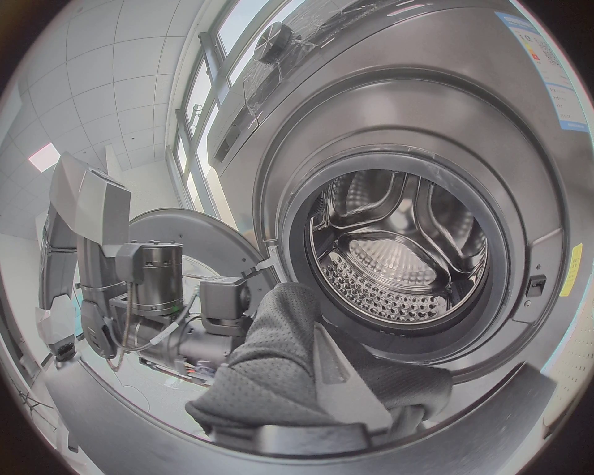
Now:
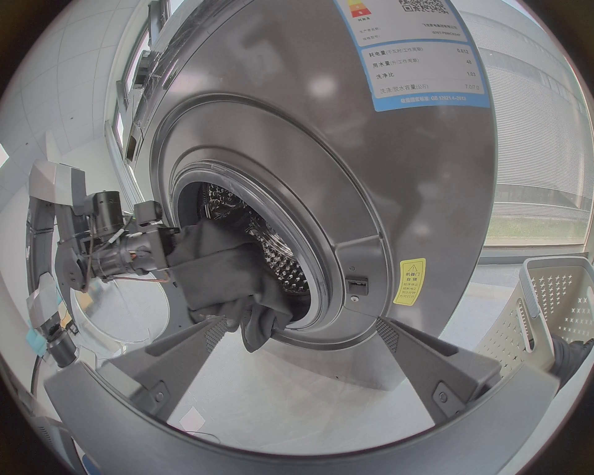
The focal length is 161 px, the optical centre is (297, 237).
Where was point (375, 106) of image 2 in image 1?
moved
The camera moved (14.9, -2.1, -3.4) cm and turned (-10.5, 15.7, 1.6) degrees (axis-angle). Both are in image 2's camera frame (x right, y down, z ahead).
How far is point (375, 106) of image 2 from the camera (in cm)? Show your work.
In image 1: it moved, so can't triangulate
Depth by eye ≈ 6.4 cm
